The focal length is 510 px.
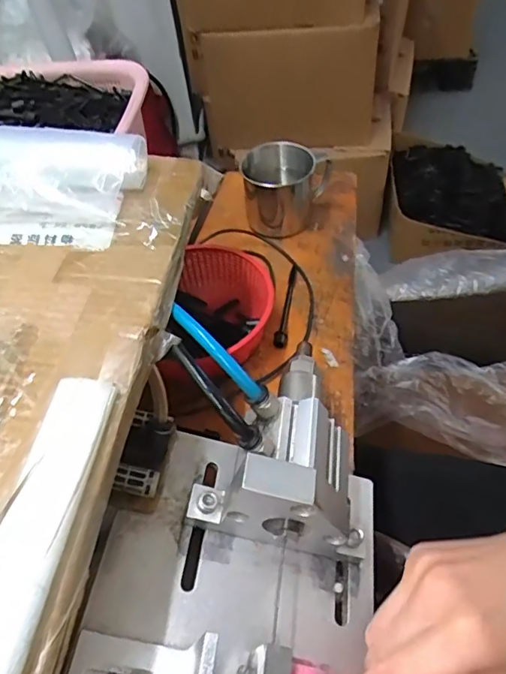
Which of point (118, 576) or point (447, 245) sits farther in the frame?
point (447, 245)

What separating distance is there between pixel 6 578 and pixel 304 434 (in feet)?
0.521

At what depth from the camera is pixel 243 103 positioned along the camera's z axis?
1432 millimetres

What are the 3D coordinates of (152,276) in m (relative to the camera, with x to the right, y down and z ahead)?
(-0.059, -0.035, 0.297)

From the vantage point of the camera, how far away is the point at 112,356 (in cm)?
26.0

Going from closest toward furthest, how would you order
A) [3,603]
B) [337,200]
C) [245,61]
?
1. [3,603]
2. [337,200]
3. [245,61]

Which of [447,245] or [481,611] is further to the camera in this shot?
[447,245]

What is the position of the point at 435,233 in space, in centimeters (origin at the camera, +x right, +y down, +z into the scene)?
(50.8, -28.8, 142.8)

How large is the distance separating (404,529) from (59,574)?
15.01 inches

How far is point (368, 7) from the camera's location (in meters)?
1.207

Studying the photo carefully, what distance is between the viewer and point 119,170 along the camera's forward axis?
1.095 feet

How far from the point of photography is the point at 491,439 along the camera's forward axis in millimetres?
783

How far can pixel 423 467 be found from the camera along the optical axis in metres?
0.516

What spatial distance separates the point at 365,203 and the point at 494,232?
371mm

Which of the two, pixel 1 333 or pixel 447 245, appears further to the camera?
pixel 447 245

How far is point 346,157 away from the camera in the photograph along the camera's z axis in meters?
1.393

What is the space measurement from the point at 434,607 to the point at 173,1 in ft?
5.774

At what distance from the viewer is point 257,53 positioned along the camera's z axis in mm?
1212

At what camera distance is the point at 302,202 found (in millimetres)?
521

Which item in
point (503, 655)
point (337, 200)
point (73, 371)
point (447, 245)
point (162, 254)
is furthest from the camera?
point (447, 245)

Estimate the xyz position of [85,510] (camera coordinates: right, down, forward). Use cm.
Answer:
(-7.0, 7.3, 21.4)

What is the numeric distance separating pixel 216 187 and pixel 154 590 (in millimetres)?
272

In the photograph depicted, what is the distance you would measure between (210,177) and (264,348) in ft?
0.487
